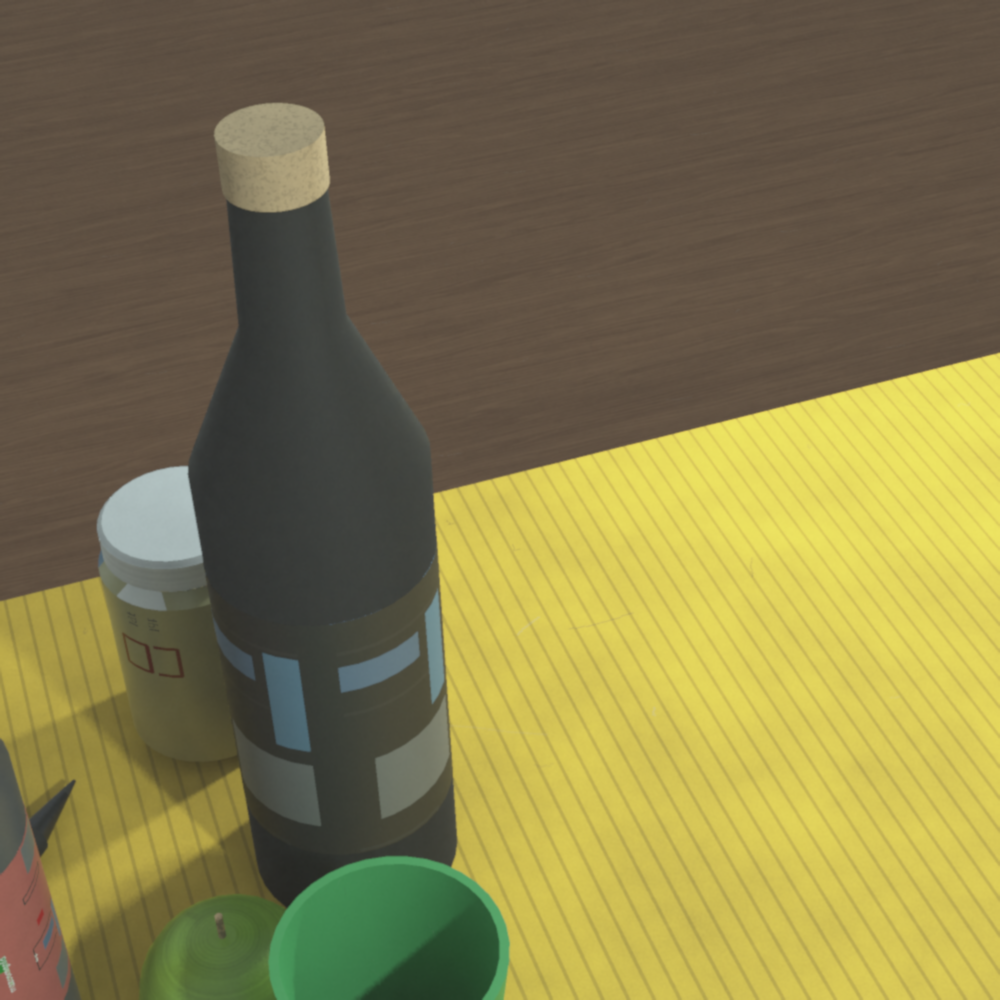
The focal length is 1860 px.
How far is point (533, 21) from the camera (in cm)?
267.7
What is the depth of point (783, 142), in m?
2.389
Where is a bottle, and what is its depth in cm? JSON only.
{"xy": [318, 539], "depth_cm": 55.3}
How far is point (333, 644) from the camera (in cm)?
58.1
